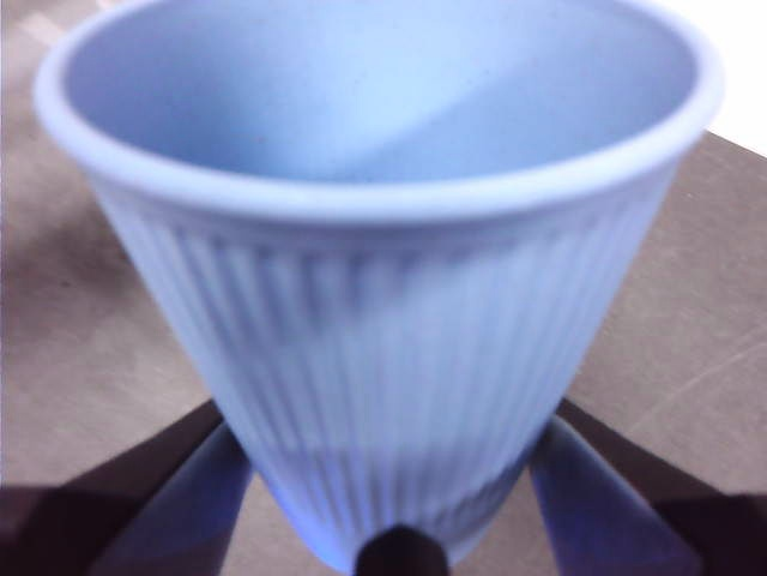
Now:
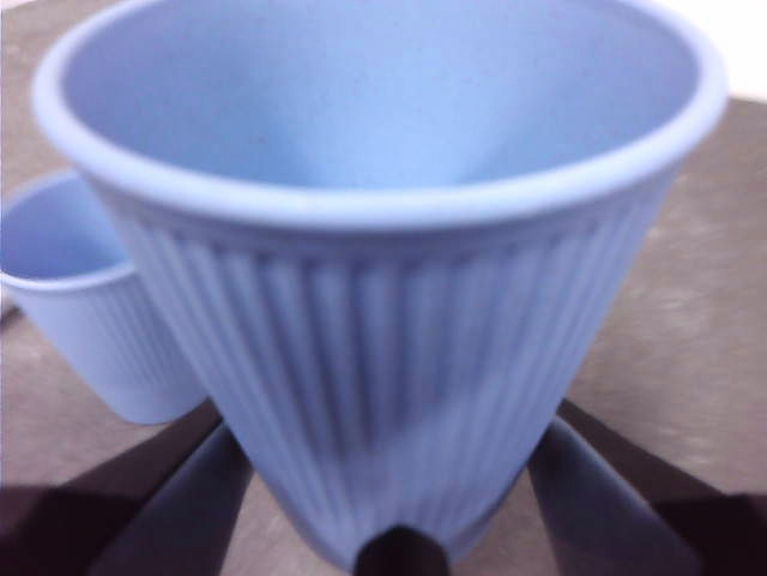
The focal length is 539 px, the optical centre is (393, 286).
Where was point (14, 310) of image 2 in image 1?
hidden
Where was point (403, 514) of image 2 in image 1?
moved
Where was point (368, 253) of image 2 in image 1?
moved
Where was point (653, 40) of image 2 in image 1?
moved
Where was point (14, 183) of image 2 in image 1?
hidden
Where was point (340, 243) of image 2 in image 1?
moved
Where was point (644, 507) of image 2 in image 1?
on the gripper
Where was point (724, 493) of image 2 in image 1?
on the gripper
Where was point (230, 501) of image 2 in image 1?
on the gripper
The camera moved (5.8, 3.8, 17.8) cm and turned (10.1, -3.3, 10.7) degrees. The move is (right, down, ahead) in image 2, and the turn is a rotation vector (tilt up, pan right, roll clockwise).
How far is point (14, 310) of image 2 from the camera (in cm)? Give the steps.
Match in image 1: hidden, so can't triangulate
Depth by eye ≈ 32.8 cm
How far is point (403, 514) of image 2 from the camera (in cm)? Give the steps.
Match in image 1: it moved, so can't triangulate
Depth by eye ≈ 7.9 cm
